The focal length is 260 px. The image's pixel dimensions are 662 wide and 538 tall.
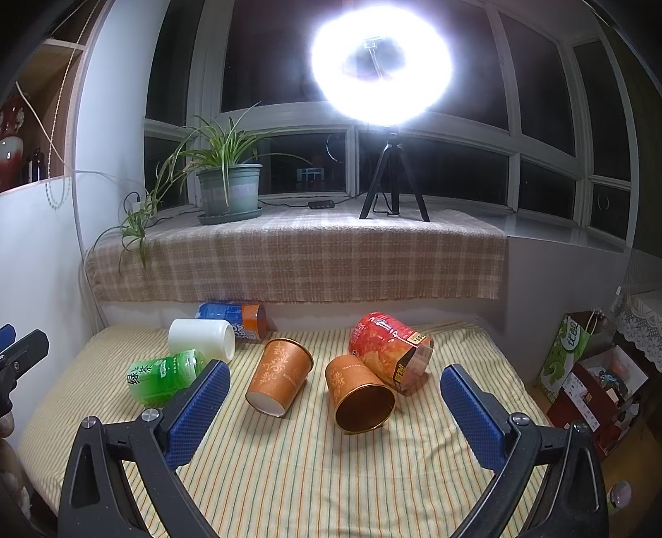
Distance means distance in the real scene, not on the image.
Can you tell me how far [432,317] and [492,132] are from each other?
1211 mm

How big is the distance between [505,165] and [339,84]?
4.089 ft

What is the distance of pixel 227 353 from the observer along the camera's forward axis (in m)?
0.344

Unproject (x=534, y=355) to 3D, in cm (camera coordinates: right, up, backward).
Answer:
(54.6, -18.8, -50.4)

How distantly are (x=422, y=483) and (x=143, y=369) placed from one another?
0.344 m

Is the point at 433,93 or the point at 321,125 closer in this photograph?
the point at 433,93

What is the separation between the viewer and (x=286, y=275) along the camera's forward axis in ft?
1.327

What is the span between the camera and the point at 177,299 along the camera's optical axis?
1.382 ft

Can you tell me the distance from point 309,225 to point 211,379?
0.324 meters

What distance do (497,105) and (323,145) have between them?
3.305 feet

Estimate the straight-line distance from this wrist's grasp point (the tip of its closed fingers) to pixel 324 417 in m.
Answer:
0.180

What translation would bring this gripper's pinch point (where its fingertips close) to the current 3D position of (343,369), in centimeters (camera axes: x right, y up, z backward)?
(1.2, -5.7, -14.3)

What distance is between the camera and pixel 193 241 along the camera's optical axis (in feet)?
1.257

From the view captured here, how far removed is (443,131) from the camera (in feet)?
3.200

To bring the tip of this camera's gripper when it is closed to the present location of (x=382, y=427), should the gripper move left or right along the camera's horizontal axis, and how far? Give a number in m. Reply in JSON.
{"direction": "right", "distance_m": 0.055}

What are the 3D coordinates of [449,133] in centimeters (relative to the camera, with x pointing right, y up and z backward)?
(57.2, 74.1, -97.9)

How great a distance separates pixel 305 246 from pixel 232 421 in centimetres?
26.9

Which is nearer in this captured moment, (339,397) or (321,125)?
(339,397)

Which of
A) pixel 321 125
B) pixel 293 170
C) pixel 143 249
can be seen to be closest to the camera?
pixel 143 249

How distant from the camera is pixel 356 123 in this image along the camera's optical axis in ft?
3.191

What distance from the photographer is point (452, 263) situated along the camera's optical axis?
1.303ft

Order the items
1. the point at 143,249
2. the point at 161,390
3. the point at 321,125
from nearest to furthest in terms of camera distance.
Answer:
the point at 161,390 → the point at 143,249 → the point at 321,125

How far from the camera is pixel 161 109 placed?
0.656 meters

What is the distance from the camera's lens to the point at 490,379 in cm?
29.3

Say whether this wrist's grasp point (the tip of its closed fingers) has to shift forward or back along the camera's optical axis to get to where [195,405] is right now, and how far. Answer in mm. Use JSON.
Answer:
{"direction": "back", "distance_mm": 55}

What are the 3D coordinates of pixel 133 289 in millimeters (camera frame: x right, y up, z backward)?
(-415, -7, -414)
